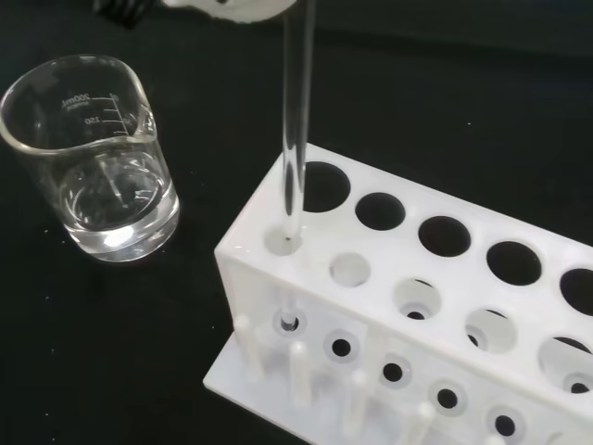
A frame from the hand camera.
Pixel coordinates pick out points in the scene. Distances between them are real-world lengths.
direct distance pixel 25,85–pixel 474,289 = 230 mm
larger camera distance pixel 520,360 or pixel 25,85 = Pixel 25,85
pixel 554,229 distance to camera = 337 mm
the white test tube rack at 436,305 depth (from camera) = 221 mm
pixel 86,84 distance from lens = 297 mm
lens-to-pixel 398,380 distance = 284 mm
